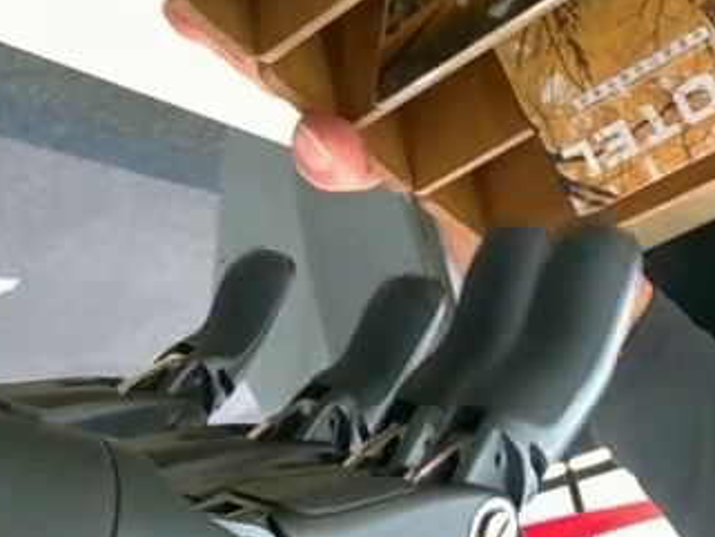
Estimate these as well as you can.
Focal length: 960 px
Measured from the camera, the surface at (328, 137) is 7.9 in away.
The segment joining the surface at (328, 137) and the surface at (593, 108) has a length of 2.2 in.
The depth of the surface at (593, 108) is 7.5 in.
Seen from the camera, the surface at (667, 399) lies at a depth of 21.7 in.
The surface at (500, 14) appears at a camera distance of 5.5 in.
The z-distance from the camera to the surface at (569, 163) is 7.7 in.
